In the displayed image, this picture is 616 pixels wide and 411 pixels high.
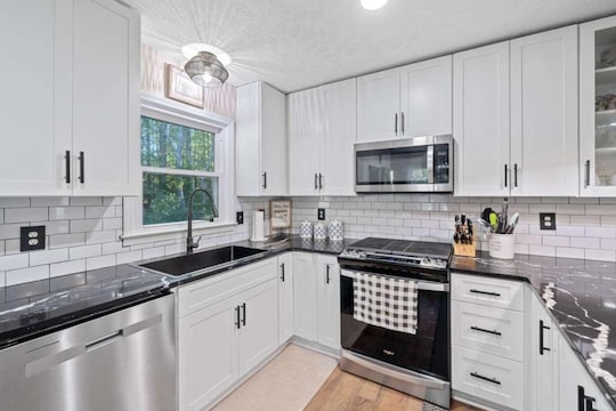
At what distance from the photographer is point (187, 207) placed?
2500 millimetres

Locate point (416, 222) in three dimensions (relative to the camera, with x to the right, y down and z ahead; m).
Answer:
(1.00, 0.15, 2.52)

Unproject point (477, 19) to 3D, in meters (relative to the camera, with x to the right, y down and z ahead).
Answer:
(1.06, -1.16, 1.71)

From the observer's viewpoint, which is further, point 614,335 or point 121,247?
point 121,247

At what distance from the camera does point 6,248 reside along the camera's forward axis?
149cm

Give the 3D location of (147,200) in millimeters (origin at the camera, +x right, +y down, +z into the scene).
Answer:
(-1217, -39, 2205)

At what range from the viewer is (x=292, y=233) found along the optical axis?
10.6 ft

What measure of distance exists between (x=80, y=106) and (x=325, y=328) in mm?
2216

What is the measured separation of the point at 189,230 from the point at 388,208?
1763mm

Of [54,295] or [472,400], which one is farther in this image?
[472,400]

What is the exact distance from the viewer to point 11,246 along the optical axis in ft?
4.94

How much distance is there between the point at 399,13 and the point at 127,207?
7.04ft

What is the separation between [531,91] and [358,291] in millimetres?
1818

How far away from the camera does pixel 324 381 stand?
2.08m

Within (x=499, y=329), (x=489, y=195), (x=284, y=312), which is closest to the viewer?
(x=499, y=329)

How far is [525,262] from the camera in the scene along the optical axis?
1.88 metres

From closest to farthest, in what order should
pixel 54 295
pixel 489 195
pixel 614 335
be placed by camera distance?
pixel 614 335 → pixel 54 295 → pixel 489 195

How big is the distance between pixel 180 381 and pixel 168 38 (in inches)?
85.5

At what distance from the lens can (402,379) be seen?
1.93 m

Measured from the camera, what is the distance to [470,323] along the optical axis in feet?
5.73

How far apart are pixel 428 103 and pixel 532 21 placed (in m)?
0.75

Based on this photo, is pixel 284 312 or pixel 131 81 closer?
pixel 131 81

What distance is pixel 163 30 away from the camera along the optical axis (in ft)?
6.08
